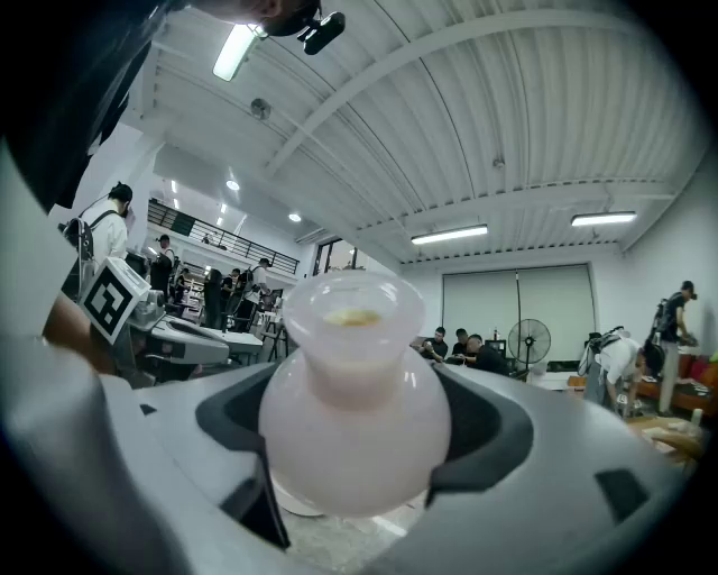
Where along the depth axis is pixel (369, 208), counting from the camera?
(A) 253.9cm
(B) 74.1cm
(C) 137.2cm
(A)
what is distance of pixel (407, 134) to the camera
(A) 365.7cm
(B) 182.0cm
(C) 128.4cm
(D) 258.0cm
(C)
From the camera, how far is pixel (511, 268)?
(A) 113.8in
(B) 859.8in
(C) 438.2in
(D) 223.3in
(A)
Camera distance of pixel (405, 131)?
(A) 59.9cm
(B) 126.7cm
(B)
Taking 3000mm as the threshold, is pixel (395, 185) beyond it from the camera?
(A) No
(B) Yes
(A)
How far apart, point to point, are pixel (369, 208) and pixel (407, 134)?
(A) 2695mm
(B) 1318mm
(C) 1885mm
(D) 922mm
(B)
